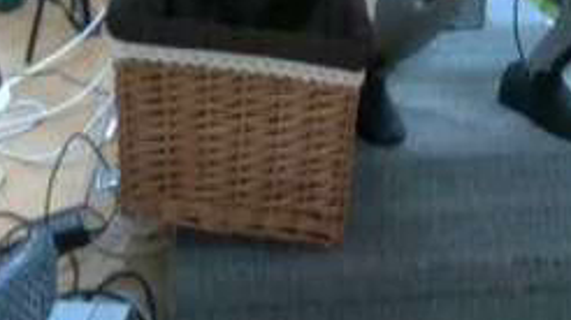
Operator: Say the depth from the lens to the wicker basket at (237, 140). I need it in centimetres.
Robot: 94.2 cm
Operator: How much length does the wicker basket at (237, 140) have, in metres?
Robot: 0.290 m
